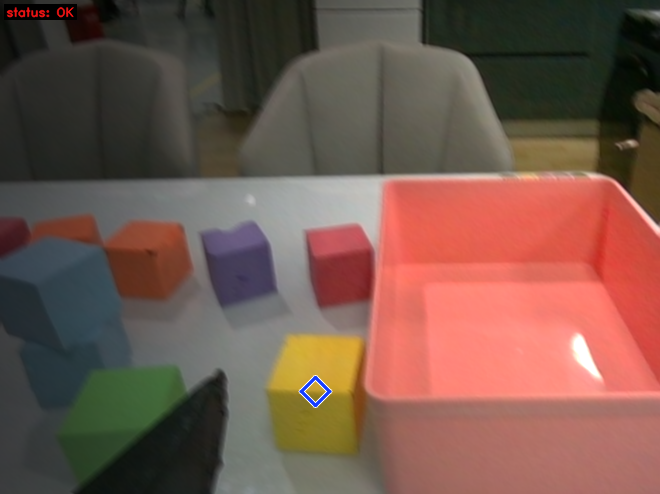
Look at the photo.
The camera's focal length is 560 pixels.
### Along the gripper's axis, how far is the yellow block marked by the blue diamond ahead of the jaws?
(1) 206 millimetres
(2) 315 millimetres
(1)

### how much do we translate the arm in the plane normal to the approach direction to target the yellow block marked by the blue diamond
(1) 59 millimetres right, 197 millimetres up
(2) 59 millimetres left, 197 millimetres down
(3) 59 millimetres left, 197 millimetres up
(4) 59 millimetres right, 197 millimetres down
(2)

